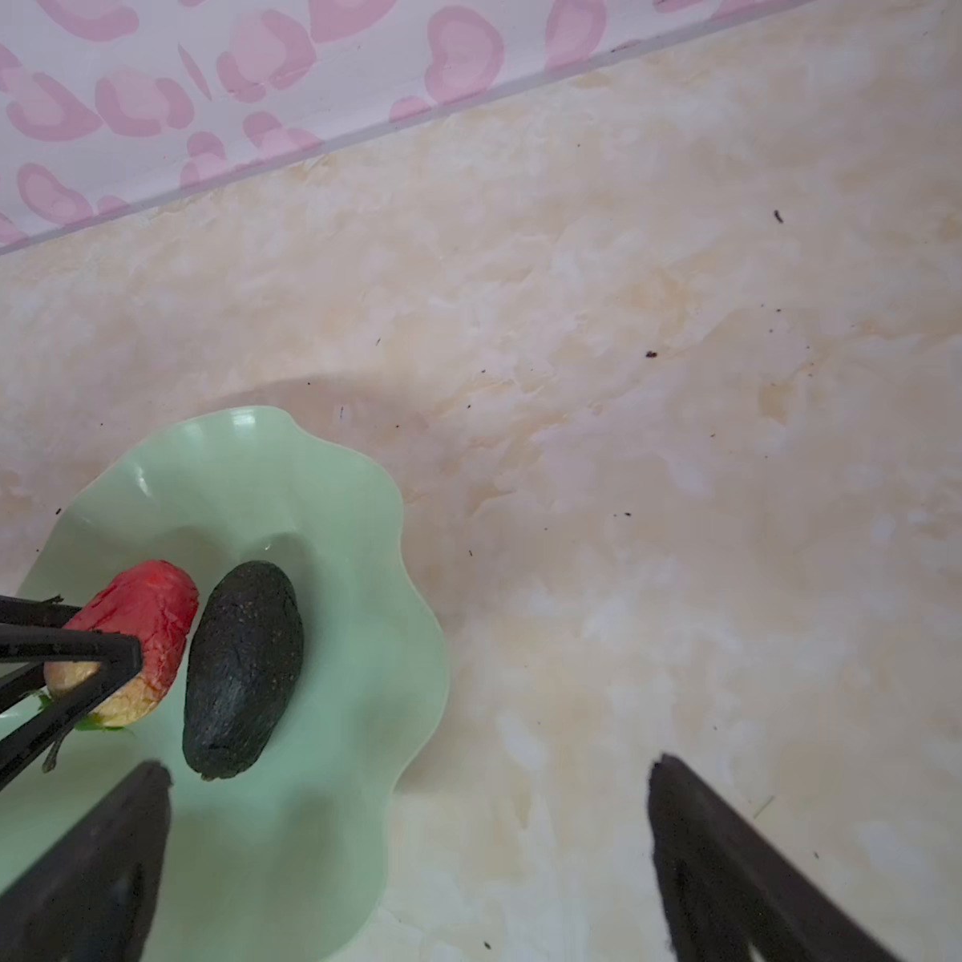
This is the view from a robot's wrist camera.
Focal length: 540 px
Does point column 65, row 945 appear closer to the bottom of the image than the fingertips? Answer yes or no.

yes

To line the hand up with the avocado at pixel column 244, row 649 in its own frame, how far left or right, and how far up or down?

left by 2.6 in, then down by 3.1 in

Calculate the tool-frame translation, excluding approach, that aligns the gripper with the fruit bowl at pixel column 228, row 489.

left by 3.5 in, then down by 1.8 in

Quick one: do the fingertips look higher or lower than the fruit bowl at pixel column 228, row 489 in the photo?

lower

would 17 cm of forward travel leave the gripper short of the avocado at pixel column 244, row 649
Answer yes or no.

no

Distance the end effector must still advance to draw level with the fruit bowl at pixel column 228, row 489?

7.5 in

